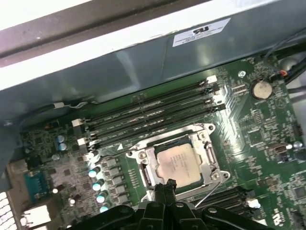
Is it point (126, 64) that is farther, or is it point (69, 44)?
point (126, 64)

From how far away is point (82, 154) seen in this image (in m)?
0.214

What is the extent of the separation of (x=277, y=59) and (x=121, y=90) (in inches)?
7.55

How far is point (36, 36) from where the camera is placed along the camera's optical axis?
2.43 inches

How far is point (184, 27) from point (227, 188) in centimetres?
20.0

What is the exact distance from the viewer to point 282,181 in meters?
0.212

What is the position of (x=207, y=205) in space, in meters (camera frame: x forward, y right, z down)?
(0.209, 0.061, 0.097)

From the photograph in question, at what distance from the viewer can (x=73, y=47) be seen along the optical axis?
6.2cm

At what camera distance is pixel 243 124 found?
0.213m

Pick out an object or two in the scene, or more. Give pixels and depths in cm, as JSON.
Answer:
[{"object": "green motherboard", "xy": [258, 124], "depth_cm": 21.3}, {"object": "case wall", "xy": [120, 67], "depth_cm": 12.2}, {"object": "coin battery", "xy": [260, 88], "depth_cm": 20.8}]

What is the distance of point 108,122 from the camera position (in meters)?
0.212

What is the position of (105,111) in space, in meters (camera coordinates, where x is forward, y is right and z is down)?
(0.213, -0.052, -0.007)

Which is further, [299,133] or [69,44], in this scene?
[299,133]

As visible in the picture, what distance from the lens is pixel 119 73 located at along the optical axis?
133mm

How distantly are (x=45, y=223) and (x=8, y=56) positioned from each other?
7.30 inches

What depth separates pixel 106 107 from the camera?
213 millimetres

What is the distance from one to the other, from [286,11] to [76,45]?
0.426 ft

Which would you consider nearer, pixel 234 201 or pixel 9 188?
pixel 9 188
